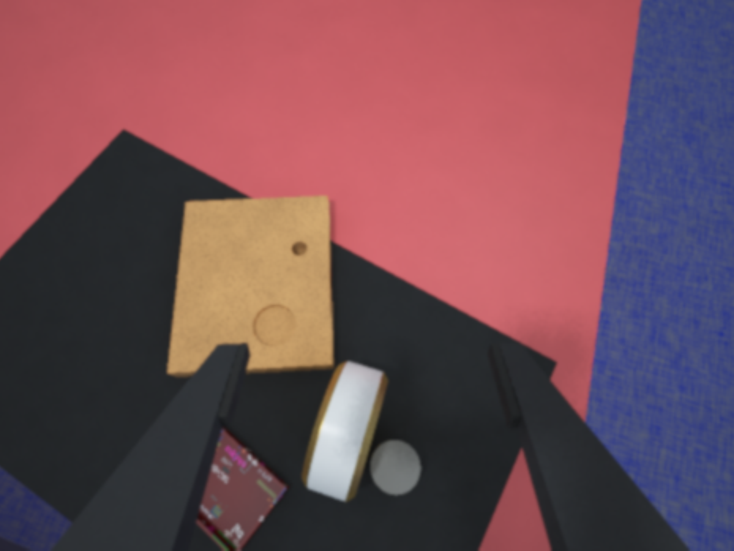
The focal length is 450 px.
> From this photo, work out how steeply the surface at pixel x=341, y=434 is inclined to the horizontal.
Approx. 8°.
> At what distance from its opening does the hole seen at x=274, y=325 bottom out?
Approx. 0.005m.
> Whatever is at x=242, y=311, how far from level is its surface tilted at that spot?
Approx. 0°.
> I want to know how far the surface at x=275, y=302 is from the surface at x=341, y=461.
Approx. 0.144m.
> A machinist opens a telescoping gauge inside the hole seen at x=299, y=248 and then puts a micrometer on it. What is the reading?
Approx. 0.013m.
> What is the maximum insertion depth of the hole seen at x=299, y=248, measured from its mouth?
Approx. 0.014m.
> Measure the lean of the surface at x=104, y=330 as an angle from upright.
Approx. 90°.
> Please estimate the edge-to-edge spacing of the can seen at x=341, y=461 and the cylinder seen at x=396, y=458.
Approx. 0.005m.
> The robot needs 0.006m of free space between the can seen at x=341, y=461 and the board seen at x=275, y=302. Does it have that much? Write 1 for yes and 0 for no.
1
